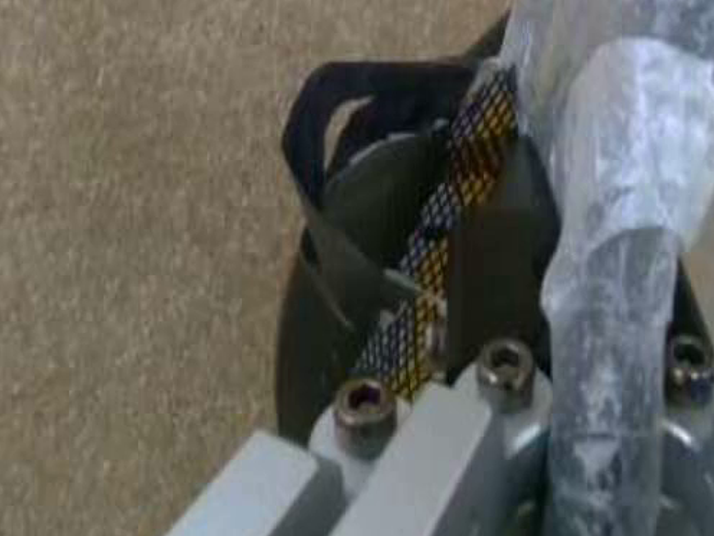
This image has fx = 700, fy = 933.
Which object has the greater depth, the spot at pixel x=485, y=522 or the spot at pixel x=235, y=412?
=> The spot at pixel x=235, y=412, it's more distant.
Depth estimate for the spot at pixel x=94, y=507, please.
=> Its depth is about 34.5 cm.
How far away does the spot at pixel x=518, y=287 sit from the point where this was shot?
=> The camera is 11.2 cm from the spot at pixel x=518, y=287.
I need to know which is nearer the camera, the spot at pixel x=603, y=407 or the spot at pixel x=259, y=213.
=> The spot at pixel x=603, y=407 is closer.
